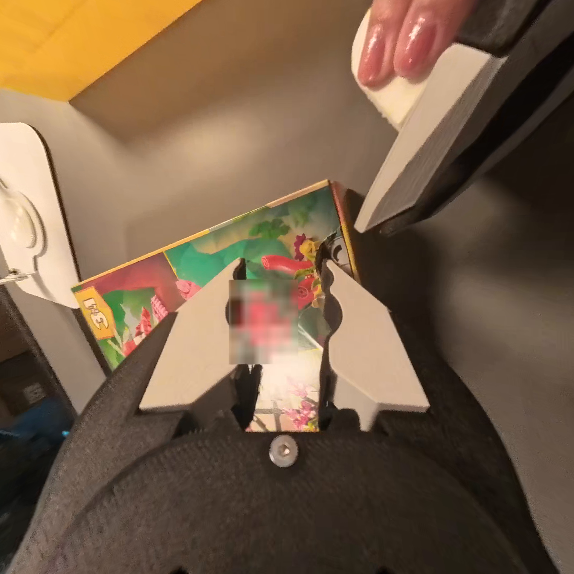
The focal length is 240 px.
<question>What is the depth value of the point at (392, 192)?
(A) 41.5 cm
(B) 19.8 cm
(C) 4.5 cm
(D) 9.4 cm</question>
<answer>D</answer>
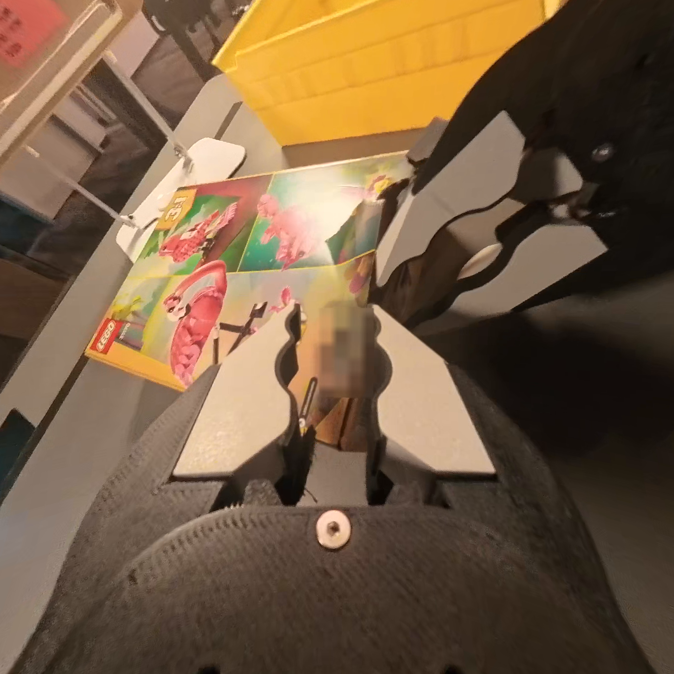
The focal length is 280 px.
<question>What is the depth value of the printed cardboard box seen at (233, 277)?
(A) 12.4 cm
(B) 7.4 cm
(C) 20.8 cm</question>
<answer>C</answer>
